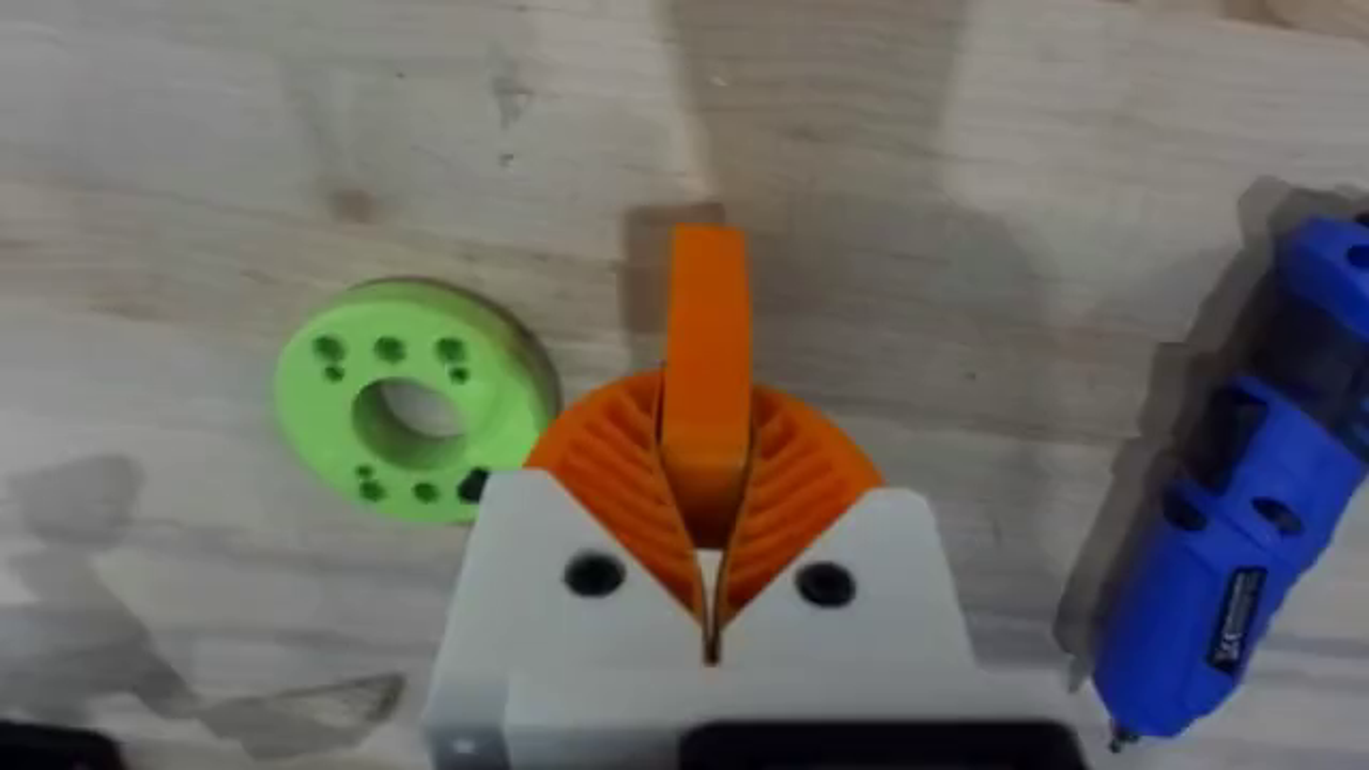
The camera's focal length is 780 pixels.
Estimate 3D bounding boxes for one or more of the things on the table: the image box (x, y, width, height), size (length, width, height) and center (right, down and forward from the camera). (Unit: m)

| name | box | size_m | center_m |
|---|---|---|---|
| green plastic ring | [274, 280, 284, 244] | [0.086, 0.078, 0.021] | [-0.089, 0.003, 0.261] |

